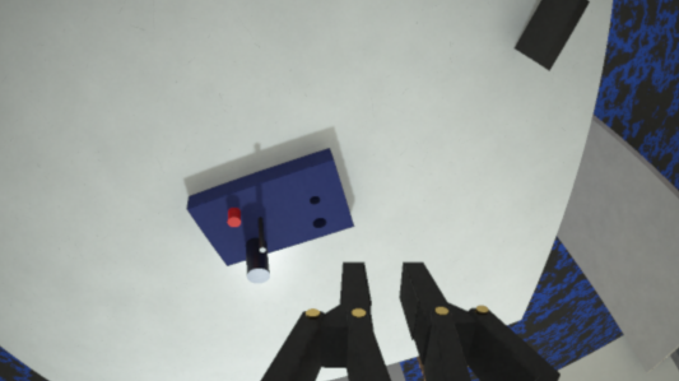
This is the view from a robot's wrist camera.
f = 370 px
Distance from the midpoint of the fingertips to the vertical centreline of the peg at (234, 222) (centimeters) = 9.3
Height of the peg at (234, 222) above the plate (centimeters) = 1.1
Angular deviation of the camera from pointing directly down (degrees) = 40
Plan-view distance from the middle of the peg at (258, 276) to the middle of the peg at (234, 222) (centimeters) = 4.1
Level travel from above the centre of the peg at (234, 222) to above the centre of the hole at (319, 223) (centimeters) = 6.9
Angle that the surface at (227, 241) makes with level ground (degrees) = 0
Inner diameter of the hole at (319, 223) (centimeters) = 1.2
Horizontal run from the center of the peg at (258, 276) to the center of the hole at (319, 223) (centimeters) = 5.6
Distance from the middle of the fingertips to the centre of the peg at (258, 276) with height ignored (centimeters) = 11.3
